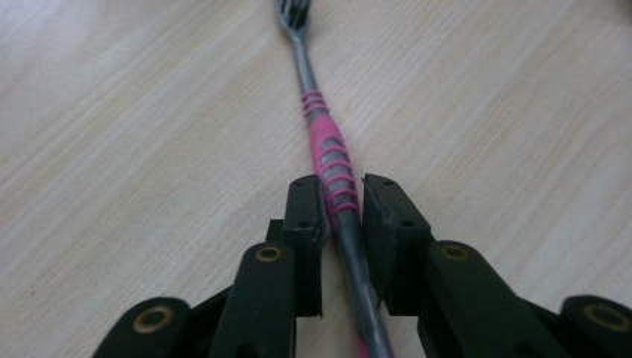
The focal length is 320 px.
Weighing the spot at x=361, y=313 against the spot at x=60, y=127 for camera distance, the nearer is the spot at x=361, y=313.
The actual distance between the spot at x=60, y=127 and the spot at x=243, y=227 is close to 8.3 centimeters.
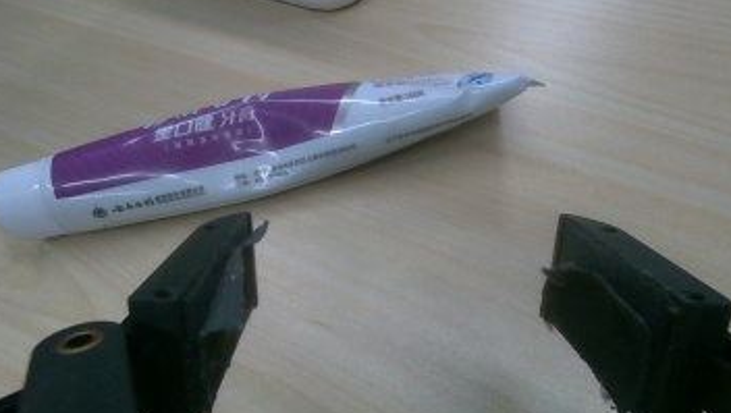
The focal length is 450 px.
Weighing the spot at x=530, y=158 against the spot at x=399, y=370 for camera distance, the nearer is the spot at x=399, y=370.
The actual distance between the spot at x=601, y=266 and the spot at x=314, y=218 is close to 10.8 centimeters.
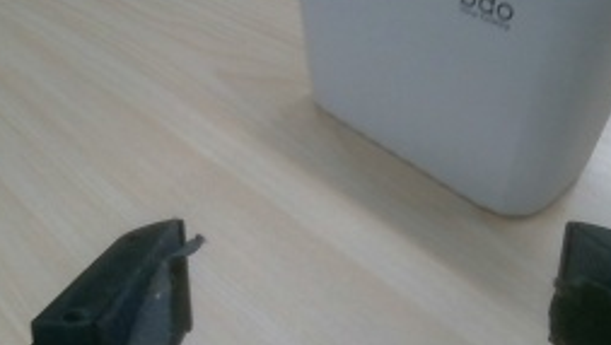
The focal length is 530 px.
Weighing the spot at x=324, y=56 against the spot at x=319, y=300 for camera distance, the nearer is the spot at x=319, y=300.
The actual distance between the spot at x=242, y=182 and the spot at x=59, y=49 is close to 19.0 centimeters.
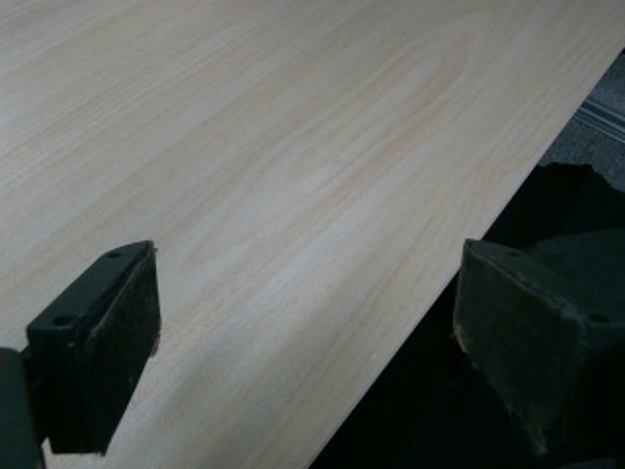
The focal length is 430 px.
Weighing the spot at x=557, y=133 against the spot at x=391, y=292 for camera distance, the nearer is the spot at x=391, y=292.
The actual distance between the spot at x=358, y=196 and the spot at x=569, y=75 is close to 12.8 centimeters.
